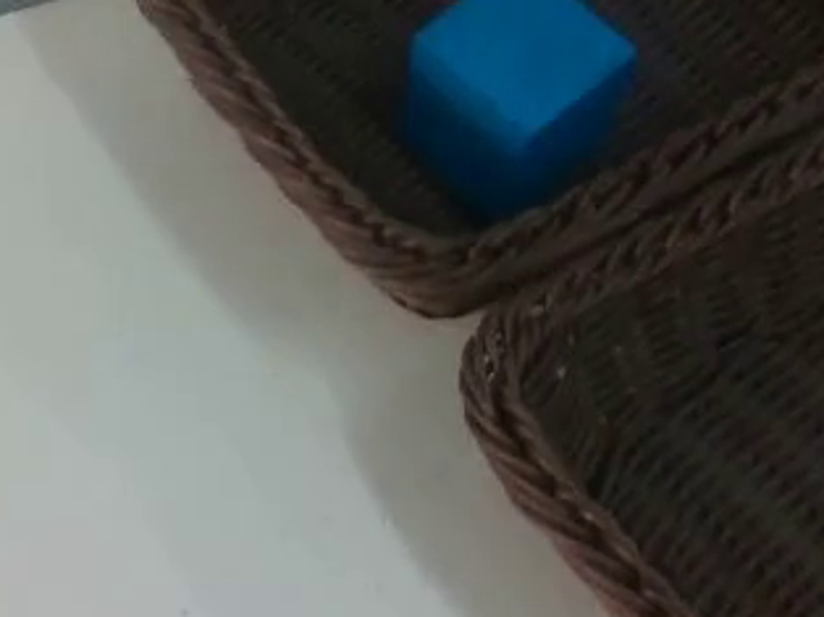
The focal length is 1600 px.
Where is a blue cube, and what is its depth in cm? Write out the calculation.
Pixel: (520, 77)
Opposite edges: (434, 174), (588, 9)
Span in the image = sqrt((588 - 434)**2 + (174 - 9)**2) = 226 px
True span ~ 7.0 cm
Depth = focal length * true span / span in the image = 1600 * 7.0 / 226 = 49.6 cm
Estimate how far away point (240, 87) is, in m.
0.467
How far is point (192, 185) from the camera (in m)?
0.537
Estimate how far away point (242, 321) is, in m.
0.507
